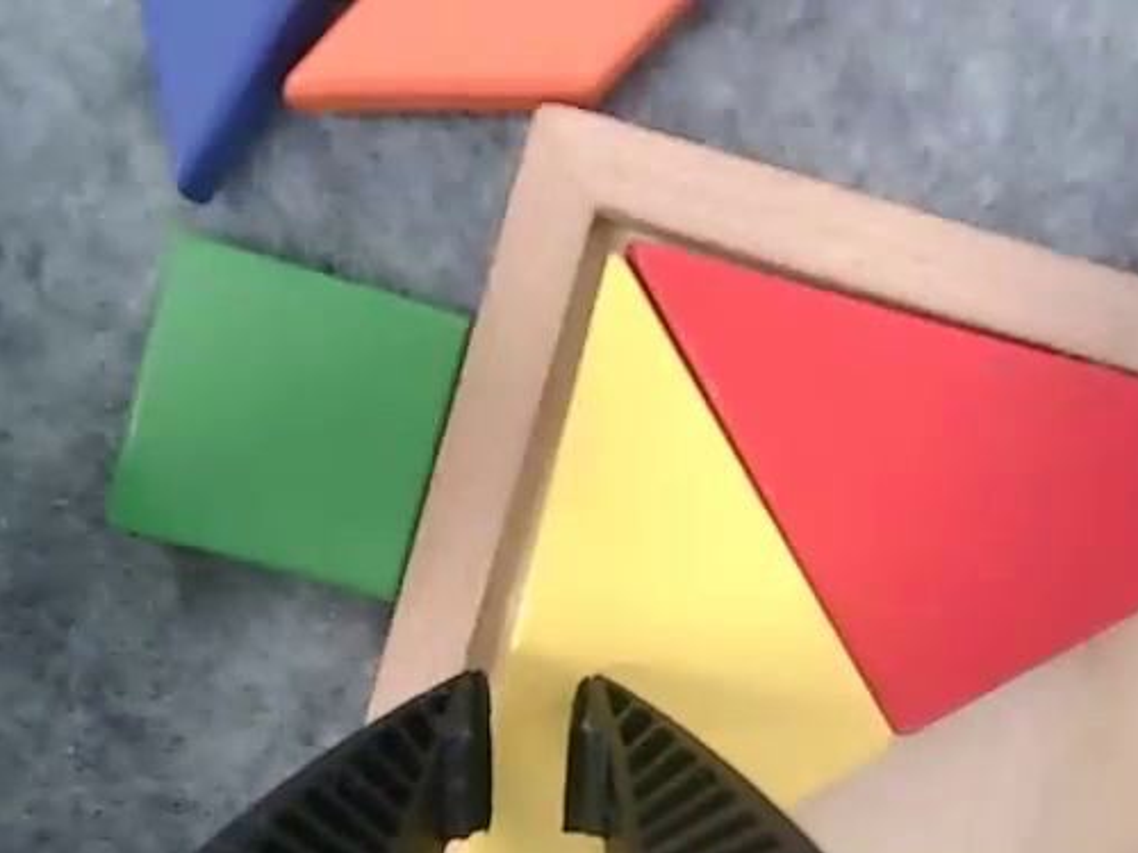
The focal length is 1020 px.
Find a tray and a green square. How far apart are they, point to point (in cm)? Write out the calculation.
Tray: pixel (492, 435), depth ≈ 12.2 cm
Green square: pixel (294, 410), depth ≈ 12.1 cm
Gap in the image plane ≈ 2.3 cm
Depth gap = 12.2 - 12.1 = 0.1 cm
Straight-line distance = √(gap in the image plane² + depth gap²) = √(2.3² + 0.1²) = 2.3 cm
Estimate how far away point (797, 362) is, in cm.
12.1
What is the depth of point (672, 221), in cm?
11.9
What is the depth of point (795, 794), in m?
0.129
